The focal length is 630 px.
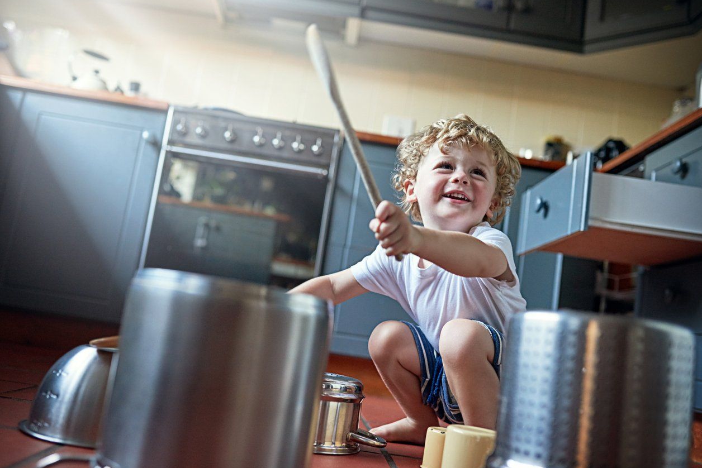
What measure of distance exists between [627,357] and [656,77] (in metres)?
2.59

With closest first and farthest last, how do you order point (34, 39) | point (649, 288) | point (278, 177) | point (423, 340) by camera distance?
1. point (423, 340)
2. point (649, 288)
3. point (278, 177)
4. point (34, 39)

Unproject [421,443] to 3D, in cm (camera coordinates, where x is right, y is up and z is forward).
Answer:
(12, -35, 105)

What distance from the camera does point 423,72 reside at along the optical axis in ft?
8.87

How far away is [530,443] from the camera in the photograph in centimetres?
47

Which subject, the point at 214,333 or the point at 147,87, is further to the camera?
the point at 147,87

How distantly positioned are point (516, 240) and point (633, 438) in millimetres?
1608

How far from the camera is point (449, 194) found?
102 cm

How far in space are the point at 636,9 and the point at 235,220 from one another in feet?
5.17

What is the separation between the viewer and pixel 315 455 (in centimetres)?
81

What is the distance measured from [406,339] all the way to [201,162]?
120 cm

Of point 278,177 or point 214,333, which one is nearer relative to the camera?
point 214,333

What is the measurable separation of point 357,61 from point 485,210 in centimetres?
180

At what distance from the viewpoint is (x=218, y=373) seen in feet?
1.46

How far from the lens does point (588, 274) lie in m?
1.98

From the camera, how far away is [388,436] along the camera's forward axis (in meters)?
1.04

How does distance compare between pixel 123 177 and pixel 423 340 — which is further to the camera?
pixel 123 177

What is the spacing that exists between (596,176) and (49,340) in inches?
65.2

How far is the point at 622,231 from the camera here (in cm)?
130

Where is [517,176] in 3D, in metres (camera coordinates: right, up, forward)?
(0.32, 0.11, 1.19)

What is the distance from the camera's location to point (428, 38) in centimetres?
259

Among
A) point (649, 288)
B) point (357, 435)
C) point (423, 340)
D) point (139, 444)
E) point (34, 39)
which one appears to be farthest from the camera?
point (34, 39)

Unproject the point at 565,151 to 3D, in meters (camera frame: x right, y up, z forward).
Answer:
(0.89, 0.34, 2.58)
